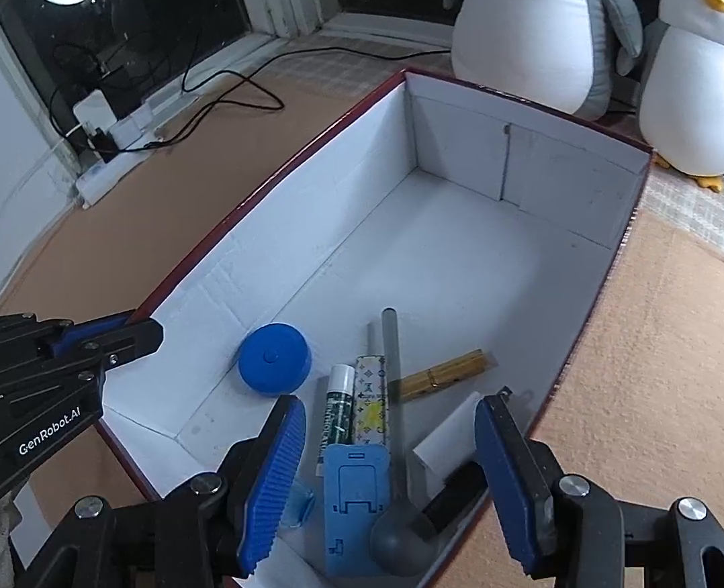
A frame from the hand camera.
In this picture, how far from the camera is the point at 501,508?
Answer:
3.2 in
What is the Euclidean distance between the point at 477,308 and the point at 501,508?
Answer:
7.9 in
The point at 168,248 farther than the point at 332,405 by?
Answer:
4.9 in
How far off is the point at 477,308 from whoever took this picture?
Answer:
10.7 in
